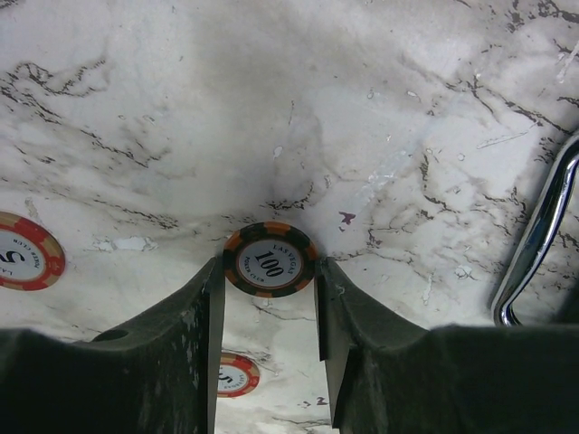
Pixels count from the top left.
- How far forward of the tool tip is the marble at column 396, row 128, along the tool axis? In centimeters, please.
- 1.8 centimeters.
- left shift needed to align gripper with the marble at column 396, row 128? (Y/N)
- N.
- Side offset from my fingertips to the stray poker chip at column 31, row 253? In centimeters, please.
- Left 10.1 centimeters.
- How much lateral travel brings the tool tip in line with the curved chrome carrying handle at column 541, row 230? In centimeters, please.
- Right 10.0 centimeters.
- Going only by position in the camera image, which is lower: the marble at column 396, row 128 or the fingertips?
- The fingertips.
